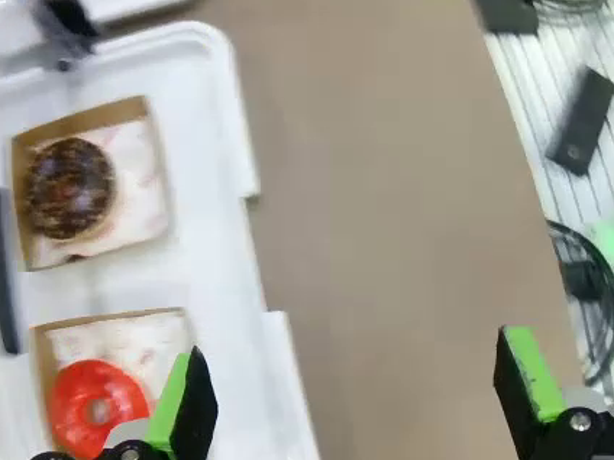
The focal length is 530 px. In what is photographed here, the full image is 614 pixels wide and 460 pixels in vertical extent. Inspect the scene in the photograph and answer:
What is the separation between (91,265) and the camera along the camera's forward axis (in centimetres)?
42.4

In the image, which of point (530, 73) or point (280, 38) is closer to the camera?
point (280, 38)

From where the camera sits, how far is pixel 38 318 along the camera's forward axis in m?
0.407

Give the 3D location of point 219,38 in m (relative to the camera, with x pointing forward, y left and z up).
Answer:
(0.485, 0.085, 0.187)

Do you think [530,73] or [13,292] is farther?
[530,73]

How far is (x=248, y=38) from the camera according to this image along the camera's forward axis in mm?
502

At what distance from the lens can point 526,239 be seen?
1.625ft

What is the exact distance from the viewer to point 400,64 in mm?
520

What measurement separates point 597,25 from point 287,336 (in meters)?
0.753

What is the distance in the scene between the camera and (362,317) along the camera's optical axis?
0.459 metres

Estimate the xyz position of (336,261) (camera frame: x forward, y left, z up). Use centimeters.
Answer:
(46.5, -2.6, -2.8)

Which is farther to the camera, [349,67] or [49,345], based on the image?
[349,67]

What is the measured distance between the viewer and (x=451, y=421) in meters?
0.451

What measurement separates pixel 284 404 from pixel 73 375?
17.6 cm

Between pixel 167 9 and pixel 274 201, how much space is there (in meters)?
0.234

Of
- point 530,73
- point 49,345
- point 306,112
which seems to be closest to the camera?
point 49,345

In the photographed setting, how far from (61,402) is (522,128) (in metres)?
0.653

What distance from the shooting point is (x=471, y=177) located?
0.502 metres

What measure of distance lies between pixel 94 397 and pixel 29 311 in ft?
0.320

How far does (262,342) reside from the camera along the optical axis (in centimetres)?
43.6

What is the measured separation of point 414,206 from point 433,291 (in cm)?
8.2

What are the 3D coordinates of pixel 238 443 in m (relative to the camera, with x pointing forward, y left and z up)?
(0.416, 0.057, -0.180)

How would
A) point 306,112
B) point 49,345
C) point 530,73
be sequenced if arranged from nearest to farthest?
point 49,345
point 306,112
point 530,73
